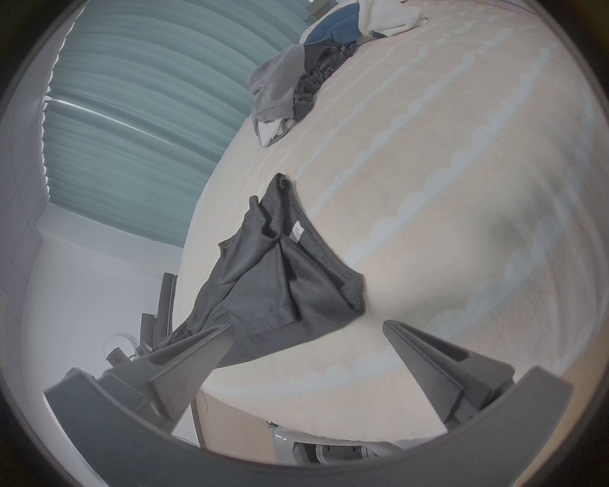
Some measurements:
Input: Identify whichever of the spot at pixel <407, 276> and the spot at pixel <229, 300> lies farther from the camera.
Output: the spot at pixel <229, 300>
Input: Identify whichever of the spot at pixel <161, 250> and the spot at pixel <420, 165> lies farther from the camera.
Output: the spot at pixel <161, 250>
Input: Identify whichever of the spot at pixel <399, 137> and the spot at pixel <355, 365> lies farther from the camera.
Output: the spot at pixel <399, 137>
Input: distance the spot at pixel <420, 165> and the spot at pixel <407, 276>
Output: 8.6cm
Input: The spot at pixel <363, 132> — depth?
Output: 15.7cm
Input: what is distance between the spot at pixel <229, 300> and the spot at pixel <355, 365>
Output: 20.0cm
